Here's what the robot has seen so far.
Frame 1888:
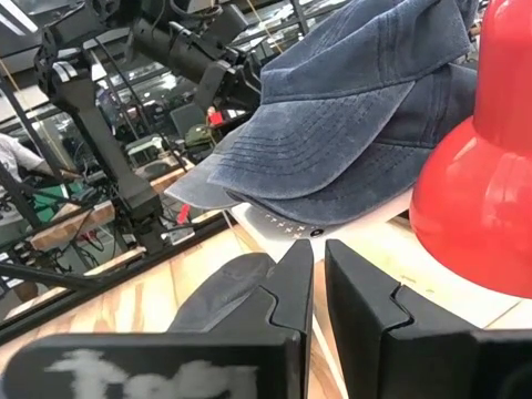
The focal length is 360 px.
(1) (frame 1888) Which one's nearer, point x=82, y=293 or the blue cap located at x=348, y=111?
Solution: the blue cap located at x=348, y=111
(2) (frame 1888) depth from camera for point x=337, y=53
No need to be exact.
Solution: 24 cm
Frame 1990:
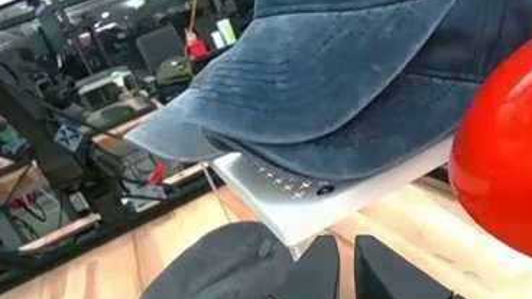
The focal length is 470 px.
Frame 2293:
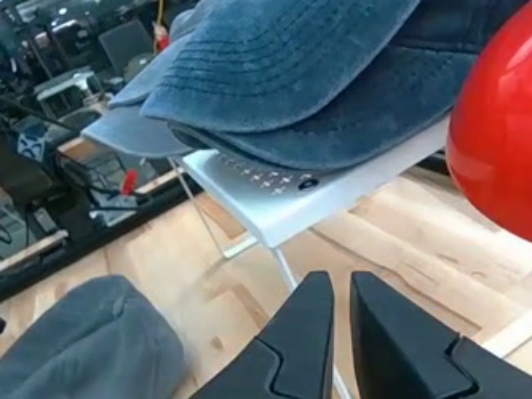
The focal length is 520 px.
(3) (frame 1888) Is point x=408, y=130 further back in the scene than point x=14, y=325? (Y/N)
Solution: N
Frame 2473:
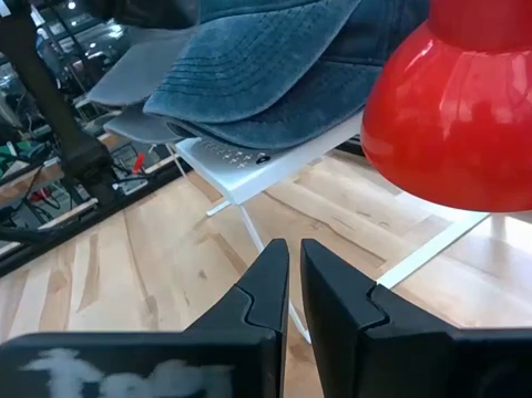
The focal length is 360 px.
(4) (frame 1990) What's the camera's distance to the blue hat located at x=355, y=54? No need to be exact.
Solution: 23 cm
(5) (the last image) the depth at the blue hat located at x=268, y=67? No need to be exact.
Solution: 21 cm
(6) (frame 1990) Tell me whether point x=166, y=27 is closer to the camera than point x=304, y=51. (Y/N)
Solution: N
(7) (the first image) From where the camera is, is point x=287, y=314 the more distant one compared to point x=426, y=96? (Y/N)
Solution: N
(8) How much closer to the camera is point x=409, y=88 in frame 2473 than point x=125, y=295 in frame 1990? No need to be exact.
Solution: 39 cm
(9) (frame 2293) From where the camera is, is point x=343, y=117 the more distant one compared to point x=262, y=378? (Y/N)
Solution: Y
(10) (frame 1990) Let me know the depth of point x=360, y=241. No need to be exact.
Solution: 10 cm
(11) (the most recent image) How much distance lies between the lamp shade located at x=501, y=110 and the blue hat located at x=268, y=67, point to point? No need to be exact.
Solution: 12 cm
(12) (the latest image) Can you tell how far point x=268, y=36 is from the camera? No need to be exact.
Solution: 22 cm
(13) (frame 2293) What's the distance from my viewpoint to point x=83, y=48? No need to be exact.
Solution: 402 cm
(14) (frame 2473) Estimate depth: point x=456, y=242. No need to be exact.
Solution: 33 cm
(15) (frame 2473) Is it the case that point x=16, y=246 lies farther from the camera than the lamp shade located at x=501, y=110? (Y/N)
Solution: Y
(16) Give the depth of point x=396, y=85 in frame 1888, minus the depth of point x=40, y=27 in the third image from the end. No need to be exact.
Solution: -381 cm
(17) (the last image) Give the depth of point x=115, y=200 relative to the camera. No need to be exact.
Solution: 74 cm
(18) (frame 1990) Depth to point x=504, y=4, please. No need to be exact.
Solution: 23 cm
